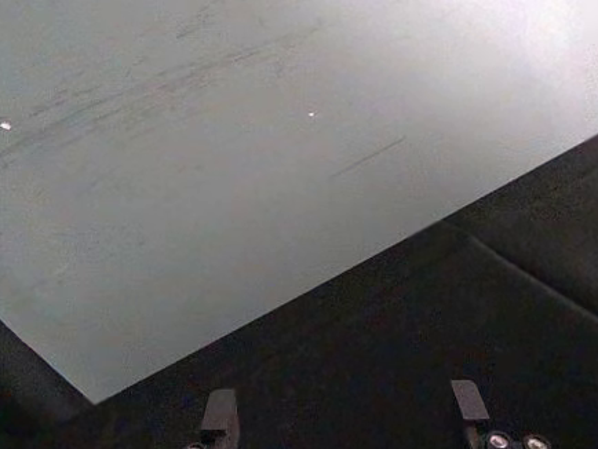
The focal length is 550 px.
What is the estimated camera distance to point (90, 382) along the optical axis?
29.55 inches

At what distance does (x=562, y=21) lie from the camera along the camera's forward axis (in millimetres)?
743

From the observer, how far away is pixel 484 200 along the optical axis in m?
0.44

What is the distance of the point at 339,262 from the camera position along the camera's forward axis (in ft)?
2.58

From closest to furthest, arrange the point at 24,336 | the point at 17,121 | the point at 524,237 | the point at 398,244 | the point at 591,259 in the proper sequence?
the point at 591,259 → the point at 524,237 → the point at 398,244 → the point at 17,121 → the point at 24,336

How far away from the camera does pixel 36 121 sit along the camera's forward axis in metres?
0.60

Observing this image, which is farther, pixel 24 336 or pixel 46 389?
pixel 24 336

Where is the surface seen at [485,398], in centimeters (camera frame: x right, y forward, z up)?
(10.2, 29.6, -9.5)

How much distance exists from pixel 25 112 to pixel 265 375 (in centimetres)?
42.0

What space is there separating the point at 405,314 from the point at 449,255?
6.4 centimetres

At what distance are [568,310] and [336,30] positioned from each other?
458 millimetres

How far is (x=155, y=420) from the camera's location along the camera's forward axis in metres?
0.38

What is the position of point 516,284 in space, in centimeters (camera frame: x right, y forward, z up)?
(14.3, 35.4, -3.9)

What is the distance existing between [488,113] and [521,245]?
438 mm

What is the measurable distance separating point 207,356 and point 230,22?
1.276ft

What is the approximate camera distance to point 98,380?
2.473 feet

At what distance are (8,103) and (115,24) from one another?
0.470 ft

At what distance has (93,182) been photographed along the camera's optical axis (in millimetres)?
646

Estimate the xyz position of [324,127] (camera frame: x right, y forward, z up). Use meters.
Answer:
(0.034, 0.699, 0.127)

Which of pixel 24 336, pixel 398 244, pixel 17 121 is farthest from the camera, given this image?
pixel 24 336

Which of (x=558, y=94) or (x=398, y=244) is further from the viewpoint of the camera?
(x=558, y=94)

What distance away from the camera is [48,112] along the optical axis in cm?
60.3
